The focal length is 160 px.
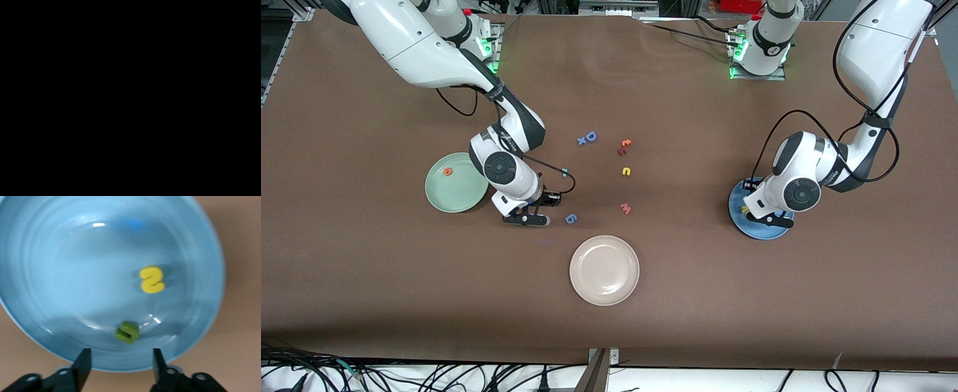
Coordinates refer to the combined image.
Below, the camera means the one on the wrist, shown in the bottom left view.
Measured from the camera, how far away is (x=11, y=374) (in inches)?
9.73

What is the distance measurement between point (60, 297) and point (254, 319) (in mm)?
205

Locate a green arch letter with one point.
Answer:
(127,332)

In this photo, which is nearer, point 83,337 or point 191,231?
point 191,231

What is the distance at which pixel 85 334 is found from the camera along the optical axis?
182 millimetres

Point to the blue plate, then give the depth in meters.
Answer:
[49, 277], 0.152 meters

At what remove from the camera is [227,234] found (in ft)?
0.421

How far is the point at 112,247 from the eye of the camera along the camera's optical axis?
13.5 cm

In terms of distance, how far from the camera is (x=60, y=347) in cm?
18.0

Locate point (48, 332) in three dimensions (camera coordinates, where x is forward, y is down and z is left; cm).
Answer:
(17.4, 4.1, 9.2)

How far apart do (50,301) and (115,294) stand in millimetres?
69

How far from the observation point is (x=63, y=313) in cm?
17.1

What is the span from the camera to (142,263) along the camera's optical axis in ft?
0.455

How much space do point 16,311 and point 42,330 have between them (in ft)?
0.102

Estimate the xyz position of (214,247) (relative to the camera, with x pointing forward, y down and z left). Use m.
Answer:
(0.110, -0.034, -0.058)

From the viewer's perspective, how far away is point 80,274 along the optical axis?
0.489 feet

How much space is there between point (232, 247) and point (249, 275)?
33mm

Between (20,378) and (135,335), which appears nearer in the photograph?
(20,378)

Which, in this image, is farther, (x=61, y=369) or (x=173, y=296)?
(x=173, y=296)
